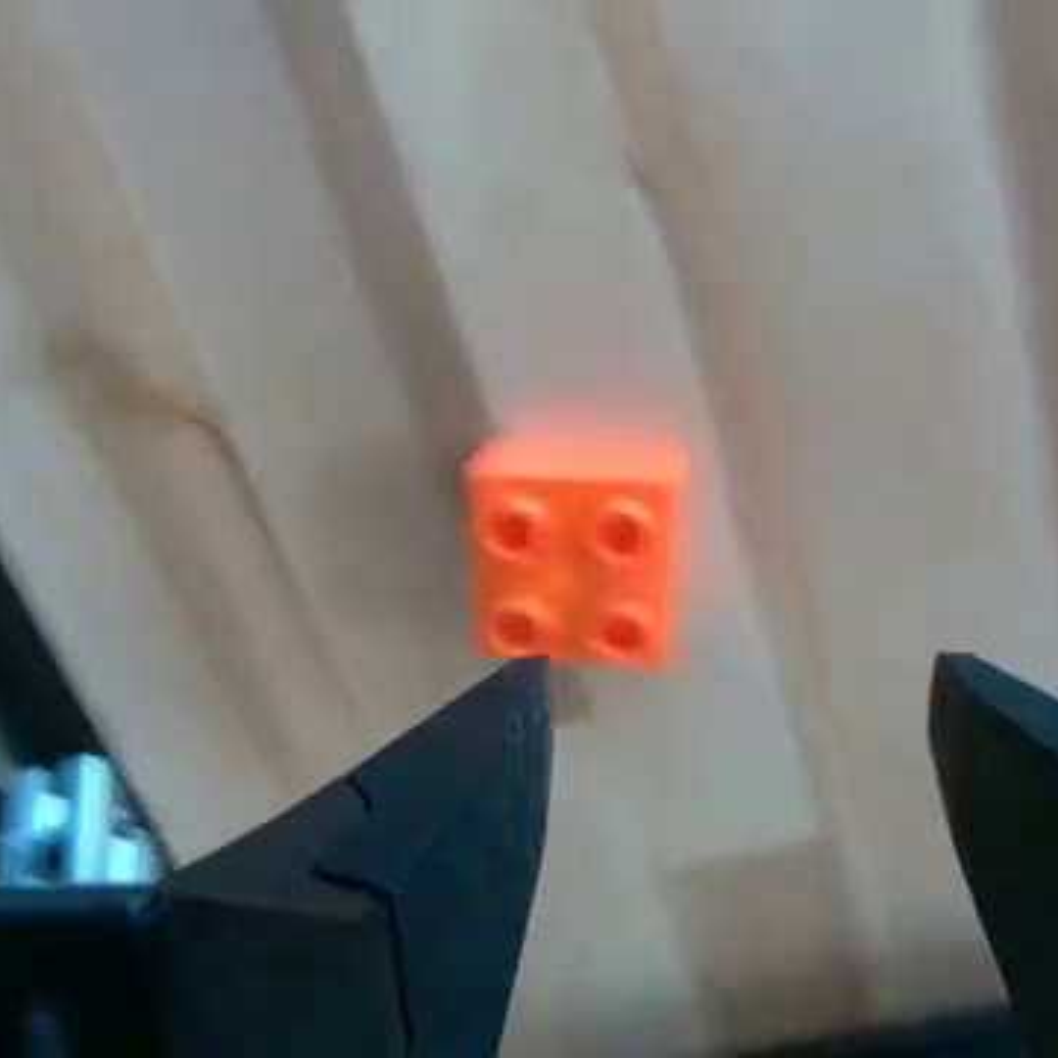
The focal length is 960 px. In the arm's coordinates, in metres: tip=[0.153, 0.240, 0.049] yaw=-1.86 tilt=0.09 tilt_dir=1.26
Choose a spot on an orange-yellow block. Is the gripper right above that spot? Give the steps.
Orange-yellow block: at (580, 551)
Spot straight below the gripper: (756, 515)
Offset right in the picture ≈ -0.026 m
Offset up in the picture ≈ 0.001 m
Picture right, in the arm's axes = (cos(yaw), sin(yaw)) = (cos(-1.86), sin(-1.86)) = (-0.285, -0.958)
Picture up, in the arm's axes = (-sin(yaw), cos(yaw)) = (0.958, -0.285)
Move = offset right × picture right + offset up × picture up = -0.026 × (-0.285, -0.958) + 0.001 × (0.958, -0.285) = (0.008, 0.025) m
Goal = tip + move = (0.153, 0.240) + (0.008, 0.025) = (0.161, 0.265) m
Distance to move = √(0.008² + 0.025²) = 0.026 m
Lined up (within 0.02 m)? 0.026 ≥ 0.02, so no
